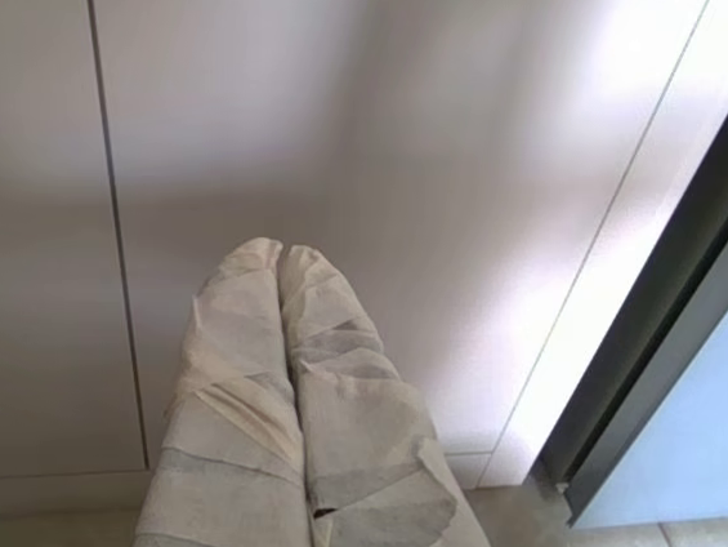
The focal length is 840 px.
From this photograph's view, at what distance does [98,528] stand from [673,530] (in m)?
0.806

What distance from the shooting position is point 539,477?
1286 millimetres

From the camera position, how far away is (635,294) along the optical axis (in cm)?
100.3

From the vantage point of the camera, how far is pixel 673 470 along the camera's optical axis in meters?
1.118

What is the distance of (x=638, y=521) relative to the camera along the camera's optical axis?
4.012ft

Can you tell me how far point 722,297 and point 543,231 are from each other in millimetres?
178

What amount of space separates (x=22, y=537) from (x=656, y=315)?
2.725 feet

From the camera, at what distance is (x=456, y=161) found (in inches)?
30.28

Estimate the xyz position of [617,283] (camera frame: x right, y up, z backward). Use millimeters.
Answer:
(257, -11, -946)

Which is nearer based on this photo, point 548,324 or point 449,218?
point 449,218

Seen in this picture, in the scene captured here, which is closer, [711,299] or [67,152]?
[67,152]

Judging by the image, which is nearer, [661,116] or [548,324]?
[661,116]

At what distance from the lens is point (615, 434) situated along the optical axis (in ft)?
3.548

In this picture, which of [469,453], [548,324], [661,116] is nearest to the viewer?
[661,116]

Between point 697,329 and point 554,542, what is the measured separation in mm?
449

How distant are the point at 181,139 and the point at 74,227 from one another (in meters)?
0.136

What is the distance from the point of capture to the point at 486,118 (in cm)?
73.8

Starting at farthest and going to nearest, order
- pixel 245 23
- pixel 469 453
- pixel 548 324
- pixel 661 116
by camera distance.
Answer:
pixel 469 453, pixel 548 324, pixel 661 116, pixel 245 23

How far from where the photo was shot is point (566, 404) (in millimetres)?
1179

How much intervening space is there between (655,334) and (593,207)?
0.204m

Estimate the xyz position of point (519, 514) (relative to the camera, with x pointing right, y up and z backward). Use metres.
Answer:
(0.215, -0.342, -1.243)

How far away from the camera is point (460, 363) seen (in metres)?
1.006

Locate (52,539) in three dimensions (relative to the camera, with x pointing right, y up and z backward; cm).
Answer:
(-42.0, -36.0, -106.9)
